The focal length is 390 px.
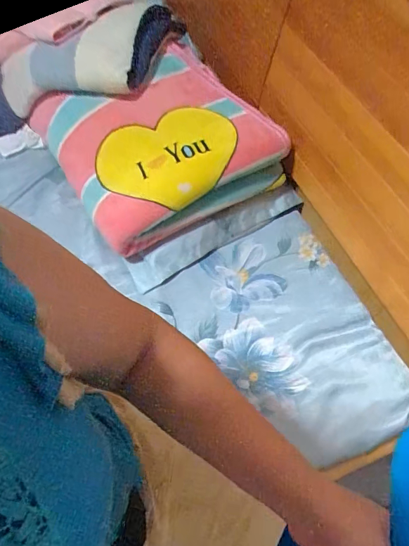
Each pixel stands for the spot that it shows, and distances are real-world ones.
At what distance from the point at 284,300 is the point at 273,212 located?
0.702ft

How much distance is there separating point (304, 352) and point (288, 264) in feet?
0.642

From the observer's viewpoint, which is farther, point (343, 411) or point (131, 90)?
point (131, 90)

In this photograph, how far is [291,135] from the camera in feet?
2.611

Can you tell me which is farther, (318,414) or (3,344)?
(318,414)

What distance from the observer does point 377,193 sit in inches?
30.16

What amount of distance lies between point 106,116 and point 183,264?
37.4 cm

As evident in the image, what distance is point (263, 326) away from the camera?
0.741m

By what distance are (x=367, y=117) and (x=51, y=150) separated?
2.295ft

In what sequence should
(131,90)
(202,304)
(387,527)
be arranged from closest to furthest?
(387,527), (202,304), (131,90)

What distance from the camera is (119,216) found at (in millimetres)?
764

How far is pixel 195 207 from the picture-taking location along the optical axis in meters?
0.771

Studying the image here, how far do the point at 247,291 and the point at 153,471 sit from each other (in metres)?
0.388

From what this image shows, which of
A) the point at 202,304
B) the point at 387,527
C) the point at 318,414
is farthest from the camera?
the point at 202,304

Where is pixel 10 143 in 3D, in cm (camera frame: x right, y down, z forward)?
(-48.1, -32.1, 97.4)

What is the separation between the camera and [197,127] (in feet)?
2.592

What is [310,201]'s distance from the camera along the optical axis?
0.904 metres

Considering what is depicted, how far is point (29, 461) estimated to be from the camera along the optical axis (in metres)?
0.233

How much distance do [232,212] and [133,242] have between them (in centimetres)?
22.1

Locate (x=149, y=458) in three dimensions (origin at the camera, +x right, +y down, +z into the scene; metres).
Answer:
(-0.068, 0.229, 0.488)

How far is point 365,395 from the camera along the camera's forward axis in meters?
0.685

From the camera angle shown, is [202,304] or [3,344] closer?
[3,344]

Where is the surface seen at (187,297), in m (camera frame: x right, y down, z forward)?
(-0.032, 0.047, 0.767)
